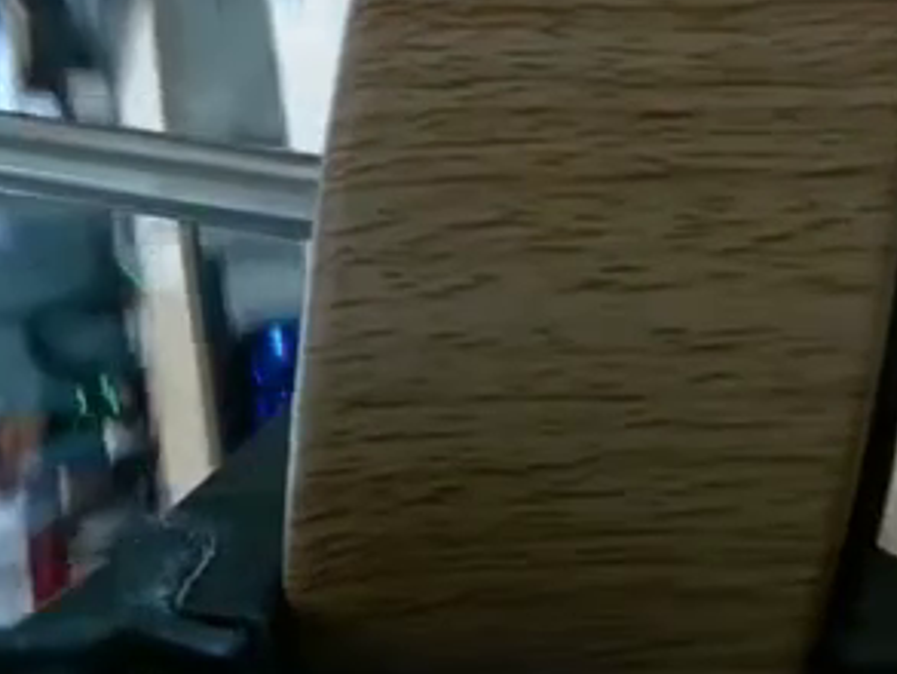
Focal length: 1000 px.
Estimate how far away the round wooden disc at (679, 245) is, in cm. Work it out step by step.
Real size ≈ 3.6 cm
Endpoints: (324, 197), (889, 274)
Apparent size = √((889 − 324)² + (274 − 197)²) = 570 px
Depth = focal length × real size / apparent size = 1000 × 3.6 / 570 = 6.3 cm
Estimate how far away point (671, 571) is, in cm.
6.1
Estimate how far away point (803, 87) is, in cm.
6.2
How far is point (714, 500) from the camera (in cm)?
6.1
